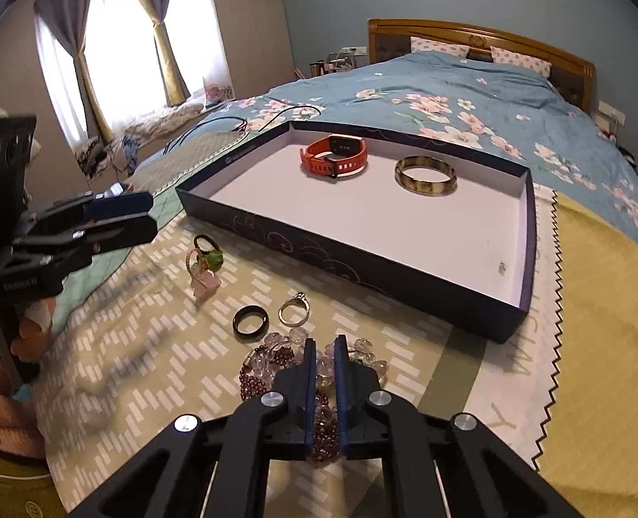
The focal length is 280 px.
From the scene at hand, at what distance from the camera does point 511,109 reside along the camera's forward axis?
0.779 m

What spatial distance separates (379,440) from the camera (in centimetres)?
6.0

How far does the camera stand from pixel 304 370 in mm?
90

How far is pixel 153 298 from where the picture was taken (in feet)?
0.605

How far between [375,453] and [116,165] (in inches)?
87.69

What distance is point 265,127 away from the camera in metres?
0.765

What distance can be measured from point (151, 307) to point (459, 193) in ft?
0.912

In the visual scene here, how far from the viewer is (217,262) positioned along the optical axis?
7.68 inches

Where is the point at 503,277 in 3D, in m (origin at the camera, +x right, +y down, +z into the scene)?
(0.124, 0.010, 0.156)

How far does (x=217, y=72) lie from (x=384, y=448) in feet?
9.219

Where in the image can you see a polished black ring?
(250,323)

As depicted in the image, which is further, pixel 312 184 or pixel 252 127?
pixel 252 127

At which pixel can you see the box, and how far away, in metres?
(411,277), 0.136 metres

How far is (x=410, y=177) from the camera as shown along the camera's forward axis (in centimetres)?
25.3

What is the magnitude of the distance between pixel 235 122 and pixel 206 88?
6.573 ft

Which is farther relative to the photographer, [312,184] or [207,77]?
[207,77]

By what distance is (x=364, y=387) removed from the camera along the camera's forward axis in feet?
0.262

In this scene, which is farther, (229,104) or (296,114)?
(229,104)

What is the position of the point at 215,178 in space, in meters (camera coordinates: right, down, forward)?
(-0.112, -0.089, 0.277)

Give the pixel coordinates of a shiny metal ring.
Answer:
[293,312]
